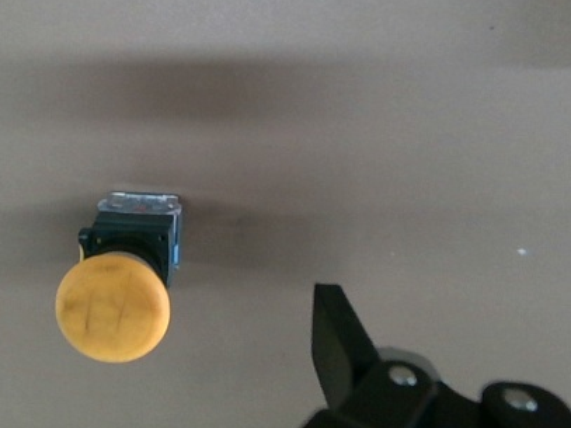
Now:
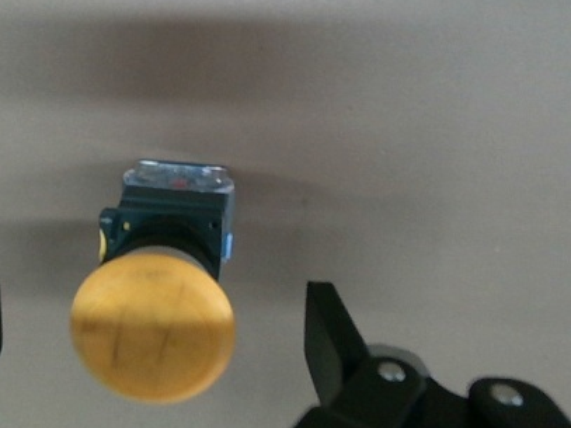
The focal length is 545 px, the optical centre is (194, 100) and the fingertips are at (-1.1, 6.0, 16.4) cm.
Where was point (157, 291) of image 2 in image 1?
[114, 280]
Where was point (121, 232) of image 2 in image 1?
[94, 245]
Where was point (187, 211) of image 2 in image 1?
[143, 228]
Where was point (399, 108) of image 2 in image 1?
[311, 141]
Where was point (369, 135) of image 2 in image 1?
[288, 164]
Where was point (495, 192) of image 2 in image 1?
[388, 207]
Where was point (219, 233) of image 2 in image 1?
[166, 244]
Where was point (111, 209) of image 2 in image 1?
[87, 229]
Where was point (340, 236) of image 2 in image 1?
[267, 244]
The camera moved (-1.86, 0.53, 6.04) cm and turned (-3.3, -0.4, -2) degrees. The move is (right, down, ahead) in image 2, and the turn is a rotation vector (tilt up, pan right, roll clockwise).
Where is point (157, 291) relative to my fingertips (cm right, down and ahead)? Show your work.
In image 1: (114, 280)
Lens distortion: small
Corrected for the turn = (114, 280) rotated by (3.3, 0.4, 2) degrees = (114, 243)
Disparity in y = 243 - 291 = -48 px
Pixels from centre = 243 - 100 = 143 px
Depth = (focal length * move down - pixels from centre * move ahead) / disparity = (545 * 0.53 - 143 * 6.04) / (-48) = (288.85 - 863.72) / (-48) = -574.87 / (-48) = 12.0 cm
Right of the camera = (x - centre x) * depth / focal length = (157 - 194) * 12.0 / 545 = -0.8 cm
Down from the camera = (y - centre y) * depth / focal length = (291 - 100) * 12.0 / 545 = 4.2 cm
From the fingertips = (right, down, depth) - fingertips = (-0.8, 4.2, 12.0) - (-1.1, 6.0, 16.4) = (0.3, -1.8, -4.4) cm
Is that point where the fingertips would close? no
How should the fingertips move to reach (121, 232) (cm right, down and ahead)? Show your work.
In image 1: (94, 245)
Lens distortion: small
Corrected for the turn = (94, 245) rotated by (3.3, 0.4, 2) degrees = (95, 208)
Disparity in x = 95 - 121 = -26 px
Pixels from centre = 95 - 194 = -99 px
Depth = (focal length * move right - pixels from centre * move ahead) / disparity = (545 * (-1.86) - (-99) * 6.04) / (-26) = (-1013.7 - (-597.96)) / (-26) = -415.74 / (-26) = 16.0 cm
Right of the camera = (x - centre x) * depth / focal length = (121 - 194) * 16.0 / 545 = -2.1 cm
Down from the camera = (y - centre y) * depth / focal length = (232 - 100) * 16.0 / 545 = 3.9 cm
From the fingertips = (right, down, depth) - fingertips = (-2.1, 3.9, 16.0) - (-1.1, 6.0, 16.4) = (-1.0, -2.1, -0.4) cm
Is that point where the fingertips would close? no
